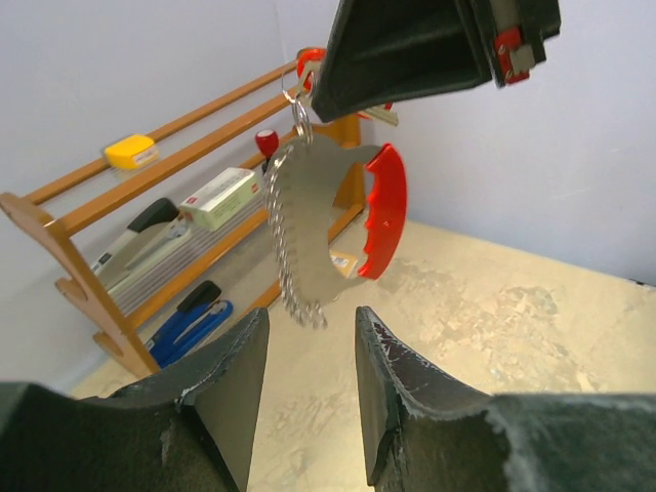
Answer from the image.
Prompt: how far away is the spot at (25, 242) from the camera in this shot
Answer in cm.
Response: I'd say 50.4 cm.

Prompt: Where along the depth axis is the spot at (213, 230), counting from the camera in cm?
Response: It's roughly 55.5 cm from the lens.

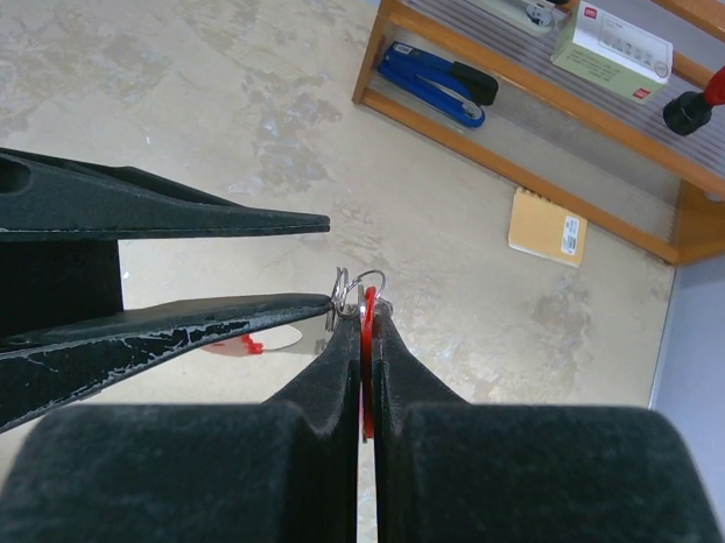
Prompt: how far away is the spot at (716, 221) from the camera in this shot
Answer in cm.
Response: I'd say 56.6 cm.

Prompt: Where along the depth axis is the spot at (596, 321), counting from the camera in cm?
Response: It's roughly 57.8 cm from the lens.

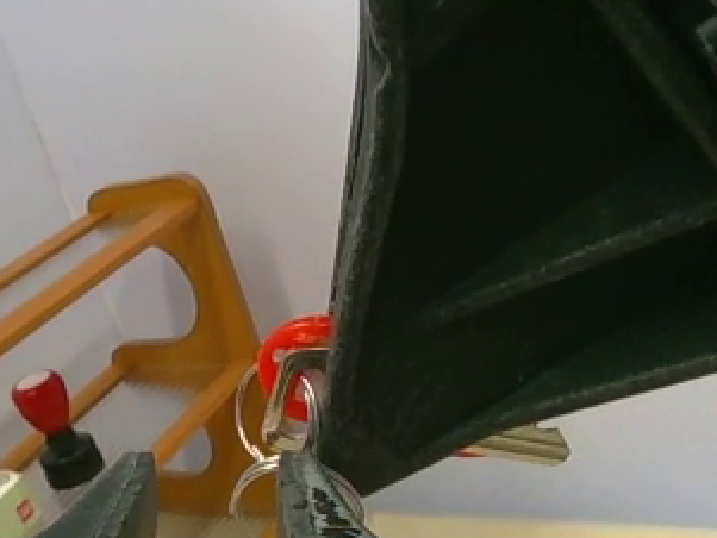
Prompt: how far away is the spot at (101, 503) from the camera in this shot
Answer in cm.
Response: I'd say 11.2 cm.

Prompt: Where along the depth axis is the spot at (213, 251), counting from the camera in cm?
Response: It's roughly 67.3 cm from the lens.

